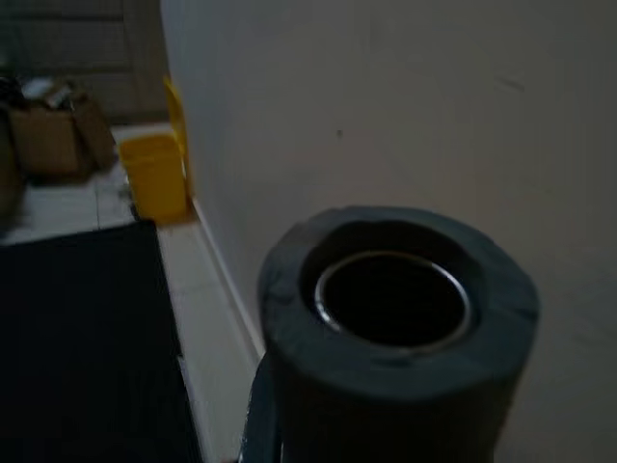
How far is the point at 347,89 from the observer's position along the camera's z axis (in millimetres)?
356

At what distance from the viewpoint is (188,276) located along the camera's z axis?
1106 mm

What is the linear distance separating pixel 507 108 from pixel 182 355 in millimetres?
886

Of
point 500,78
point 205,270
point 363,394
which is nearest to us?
point 363,394

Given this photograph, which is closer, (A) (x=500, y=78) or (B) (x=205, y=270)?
(A) (x=500, y=78)

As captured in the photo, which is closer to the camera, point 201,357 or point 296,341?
point 296,341

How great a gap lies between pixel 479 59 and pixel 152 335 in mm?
940

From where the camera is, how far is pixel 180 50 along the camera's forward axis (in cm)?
100.1

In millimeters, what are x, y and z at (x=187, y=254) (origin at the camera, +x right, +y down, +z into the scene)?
(-368, 81, 1178)

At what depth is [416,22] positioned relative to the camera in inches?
10.45

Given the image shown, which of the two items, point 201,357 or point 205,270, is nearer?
point 201,357

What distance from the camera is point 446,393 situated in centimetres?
6.4

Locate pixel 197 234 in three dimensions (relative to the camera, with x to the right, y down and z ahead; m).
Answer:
(-0.362, 0.024, 1.256)

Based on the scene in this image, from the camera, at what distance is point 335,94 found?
37.5cm

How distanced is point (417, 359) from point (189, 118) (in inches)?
43.95

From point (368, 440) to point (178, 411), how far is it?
2.878 ft

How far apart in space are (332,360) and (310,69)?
0.39 metres

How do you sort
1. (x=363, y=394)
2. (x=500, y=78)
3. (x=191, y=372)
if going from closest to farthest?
(x=363, y=394) → (x=500, y=78) → (x=191, y=372)

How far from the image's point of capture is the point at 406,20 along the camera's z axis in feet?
0.90

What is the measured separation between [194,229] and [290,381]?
1.27 m

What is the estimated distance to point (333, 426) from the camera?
66mm

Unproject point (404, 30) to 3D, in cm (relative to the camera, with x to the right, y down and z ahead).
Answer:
(6.8, -14.1, 27.7)

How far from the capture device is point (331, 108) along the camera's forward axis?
387 millimetres
